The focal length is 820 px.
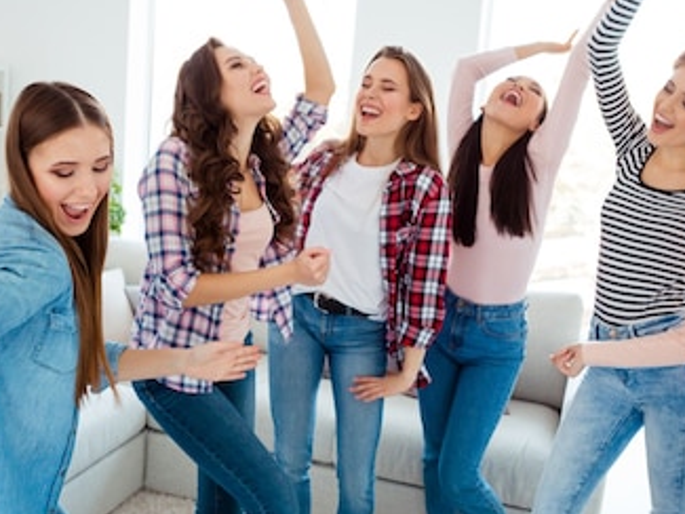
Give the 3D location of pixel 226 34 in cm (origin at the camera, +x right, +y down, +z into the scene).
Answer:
(-71, -136, 505)

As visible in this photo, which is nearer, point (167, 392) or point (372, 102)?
point (167, 392)

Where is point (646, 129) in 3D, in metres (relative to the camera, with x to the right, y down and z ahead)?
(0.74, -0.31, 1.99)

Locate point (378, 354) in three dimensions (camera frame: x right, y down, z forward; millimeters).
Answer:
(90, 245, 2059)

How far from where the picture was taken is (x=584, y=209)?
4.52m

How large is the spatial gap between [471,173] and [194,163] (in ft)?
2.59

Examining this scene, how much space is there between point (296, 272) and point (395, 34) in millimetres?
3095

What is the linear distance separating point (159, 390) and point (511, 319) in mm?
921

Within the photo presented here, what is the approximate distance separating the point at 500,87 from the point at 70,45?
12.0 feet

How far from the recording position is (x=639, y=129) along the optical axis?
6.57ft

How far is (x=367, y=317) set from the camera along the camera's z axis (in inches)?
80.2

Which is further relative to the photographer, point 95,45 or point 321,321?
point 95,45

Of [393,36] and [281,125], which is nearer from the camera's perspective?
[281,125]

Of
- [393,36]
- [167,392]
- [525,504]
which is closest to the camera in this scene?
[167,392]

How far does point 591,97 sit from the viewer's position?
4.50 m

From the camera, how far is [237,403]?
1.84 metres

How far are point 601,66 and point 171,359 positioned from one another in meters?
1.24

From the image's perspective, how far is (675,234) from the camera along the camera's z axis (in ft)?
5.90

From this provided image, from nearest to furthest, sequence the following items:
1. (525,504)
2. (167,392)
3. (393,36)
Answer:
(167,392), (525,504), (393,36)

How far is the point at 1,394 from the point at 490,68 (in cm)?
165

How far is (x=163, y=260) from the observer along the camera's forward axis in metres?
1.63

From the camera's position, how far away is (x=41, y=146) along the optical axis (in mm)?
1270

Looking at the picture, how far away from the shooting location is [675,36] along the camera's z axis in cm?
413
